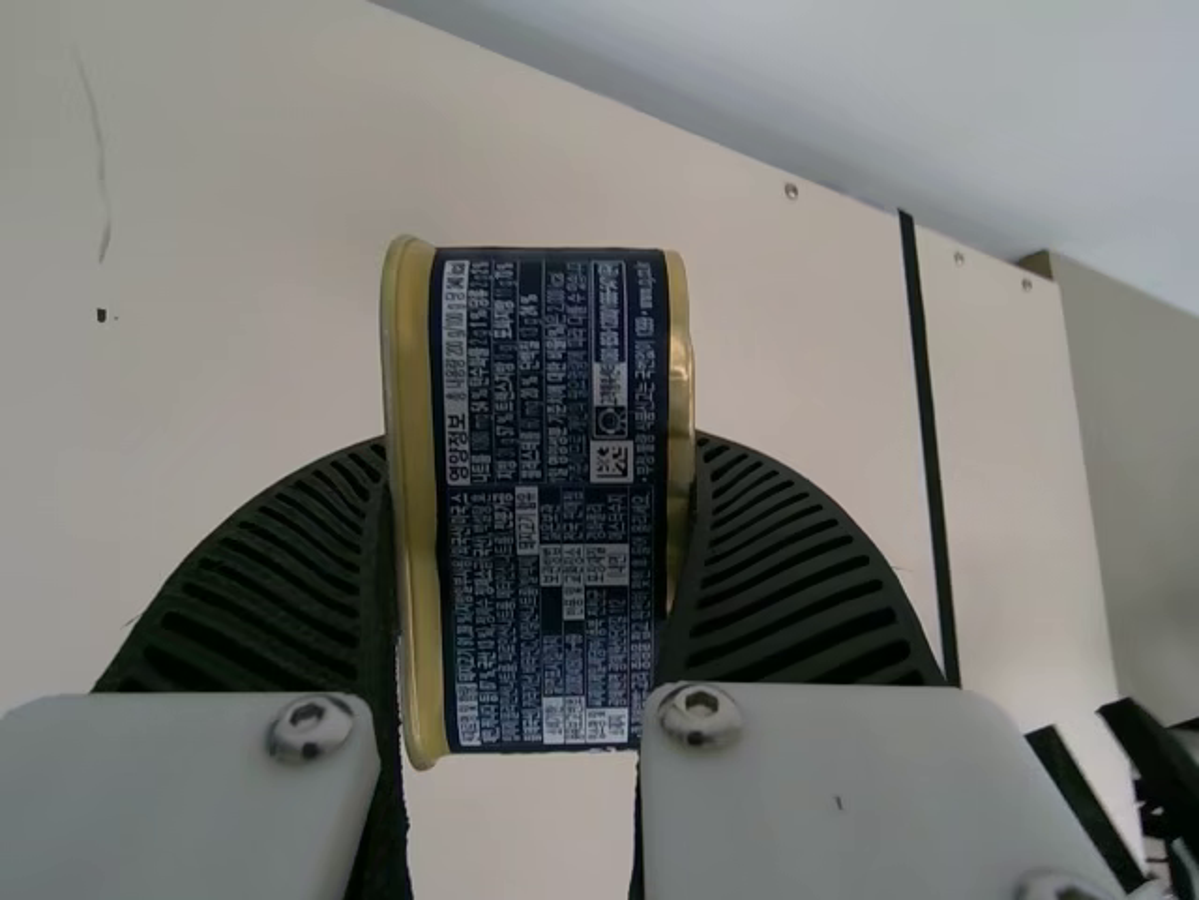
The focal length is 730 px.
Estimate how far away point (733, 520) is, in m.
0.107
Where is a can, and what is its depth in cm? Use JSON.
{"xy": [538, 366], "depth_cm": 11.2}
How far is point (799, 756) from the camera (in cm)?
6.4
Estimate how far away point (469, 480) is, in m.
0.113
